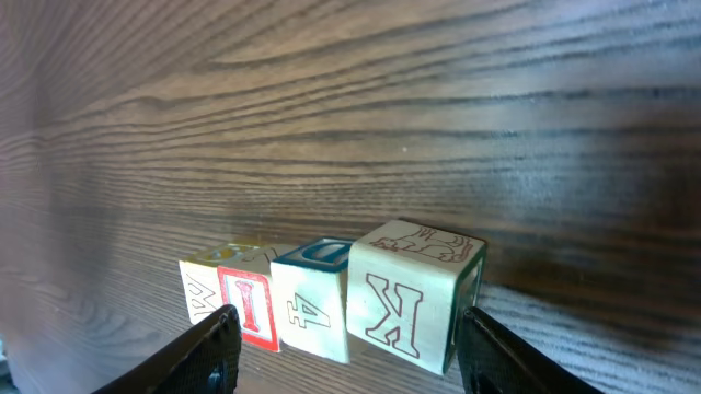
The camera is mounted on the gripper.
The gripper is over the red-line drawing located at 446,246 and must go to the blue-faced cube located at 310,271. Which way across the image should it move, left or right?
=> left
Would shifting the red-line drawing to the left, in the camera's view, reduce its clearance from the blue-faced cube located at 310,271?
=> yes
